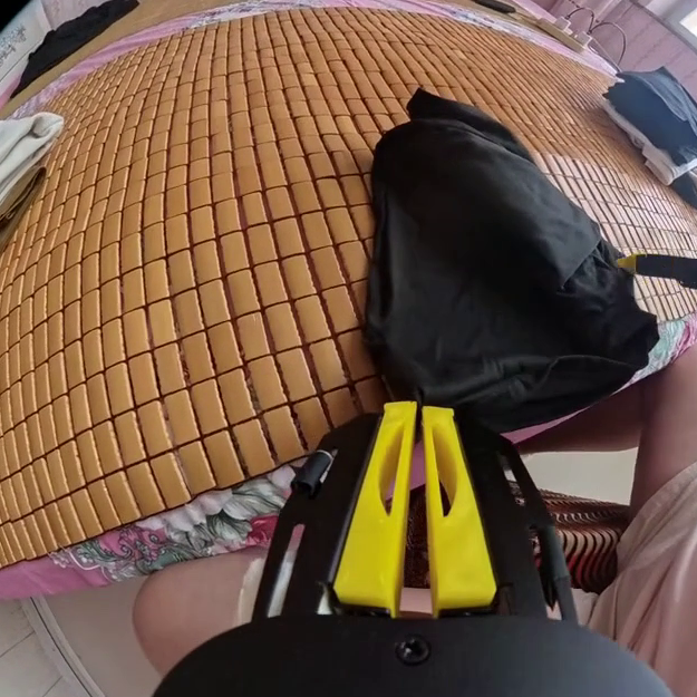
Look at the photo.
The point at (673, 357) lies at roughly 33 centimeters from the camera.
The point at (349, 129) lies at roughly 34 centimeters from the camera.
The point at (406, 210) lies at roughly 29 centimeters from the camera.
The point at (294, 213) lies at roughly 29 centimeters from the camera.
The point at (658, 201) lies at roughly 40 centimeters from the camera.
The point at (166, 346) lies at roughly 25 centimeters from the camera.
